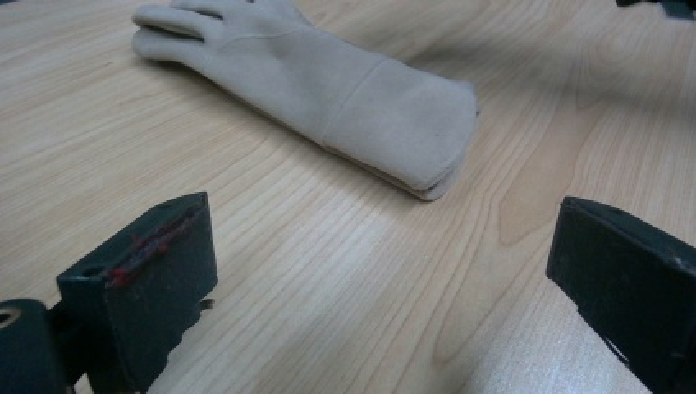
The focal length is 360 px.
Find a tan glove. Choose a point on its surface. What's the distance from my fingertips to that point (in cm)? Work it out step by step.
Where the fingertips would meet: at (378, 220), depth: about 11.4 cm
Tan glove: at (388, 114), depth: about 17.2 cm
Ahead = object depth - fingertip depth = 17.2 - 11.4 = 5.8 cm
Right of the fingertips: about 1.0 cm
Down from the fingertips: about -4.8 cm
Total distance = sqrt(ahead^2 + right^2 + down^2) = sqrt(5.8^2 + 1.0^2 + (-4.8)^2) = 7.6 cm
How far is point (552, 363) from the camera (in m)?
0.115
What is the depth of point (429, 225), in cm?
15.5
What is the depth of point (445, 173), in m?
0.160
